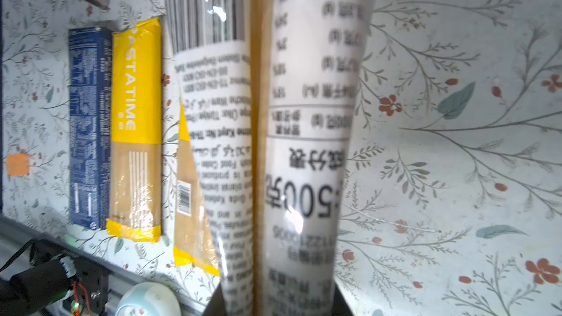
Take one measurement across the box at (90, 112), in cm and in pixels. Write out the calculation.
Real span ≈ 26.5 cm
Opposite edges: (90, 27), (90, 228)
Apparent span = 228 - 27 = 201 px
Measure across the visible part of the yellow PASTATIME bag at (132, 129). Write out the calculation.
Real span ≈ 7.0 cm
Opposite edges: (111, 129), (161, 130)
Apparent span = √((161 - 111)² + (130 - 129)²) = 50 px
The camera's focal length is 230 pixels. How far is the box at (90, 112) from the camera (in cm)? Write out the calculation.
Depth = focal length · real span / apparent span = 230 · 26.5 / 201 = 30.3 cm
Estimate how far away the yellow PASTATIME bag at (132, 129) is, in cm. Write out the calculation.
Depth = focal length · real span / apparent span = 230 · 7.0 / 50 = 32.2 cm
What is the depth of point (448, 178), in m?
0.193
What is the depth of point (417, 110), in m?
0.200
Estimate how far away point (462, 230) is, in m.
0.190
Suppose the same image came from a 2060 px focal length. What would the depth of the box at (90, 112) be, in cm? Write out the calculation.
Depth = focal length · real span / apparent span = 2060 · 26.5 / 201 = 271.6 cm
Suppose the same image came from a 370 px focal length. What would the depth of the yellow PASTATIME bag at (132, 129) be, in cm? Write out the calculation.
Depth = focal length · real span / apparent span = 370 · 7.0 / 50 = 51.8 cm
